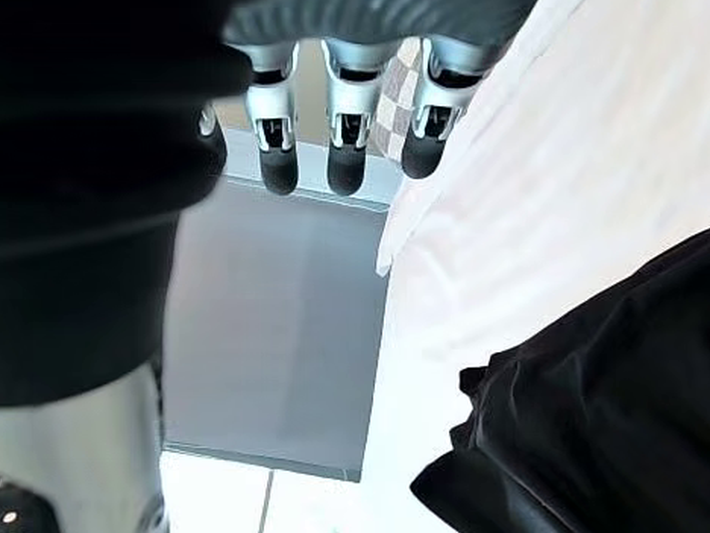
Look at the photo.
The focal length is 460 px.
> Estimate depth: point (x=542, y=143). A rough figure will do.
Roughly 51 cm.
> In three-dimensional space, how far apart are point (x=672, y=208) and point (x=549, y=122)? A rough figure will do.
My estimate is 22 cm.
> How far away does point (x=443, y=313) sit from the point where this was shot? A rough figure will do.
Its depth is about 68 cm.
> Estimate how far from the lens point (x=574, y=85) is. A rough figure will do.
Somewhere near 47 cm.
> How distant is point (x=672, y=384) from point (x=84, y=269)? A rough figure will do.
Around 27 cm, point to point.
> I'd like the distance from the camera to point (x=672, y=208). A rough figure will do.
About 31 cm.
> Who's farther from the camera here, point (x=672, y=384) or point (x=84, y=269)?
Point (x=672, y=384) is further.
